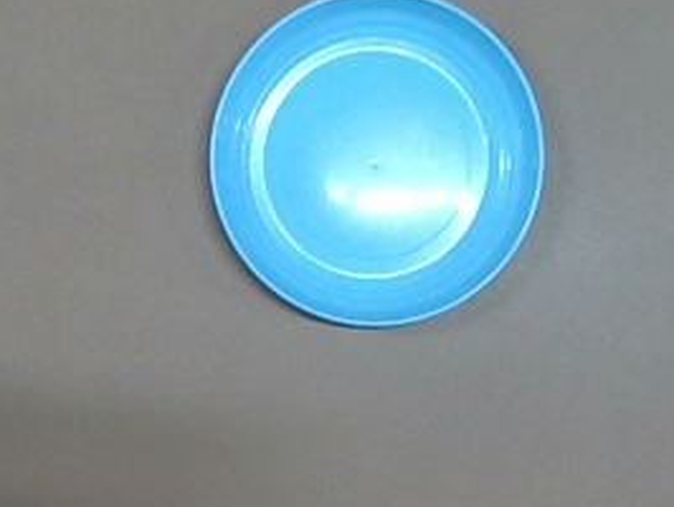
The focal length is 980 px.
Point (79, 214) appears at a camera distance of 0.614 m.
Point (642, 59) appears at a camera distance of 0.625 m.
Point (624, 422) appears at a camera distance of 0.612 m.
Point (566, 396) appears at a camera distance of 0.612 m.
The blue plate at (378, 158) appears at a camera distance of 0.614 m.
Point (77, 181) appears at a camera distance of 0.615 m.
